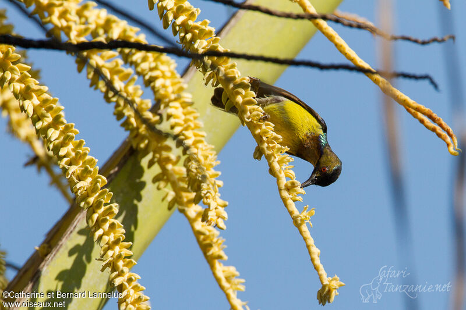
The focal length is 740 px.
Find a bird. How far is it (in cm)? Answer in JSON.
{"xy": [295, 129], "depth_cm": 51.6}
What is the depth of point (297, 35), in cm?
36.6
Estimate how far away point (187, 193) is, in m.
0.315
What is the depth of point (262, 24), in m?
0.363
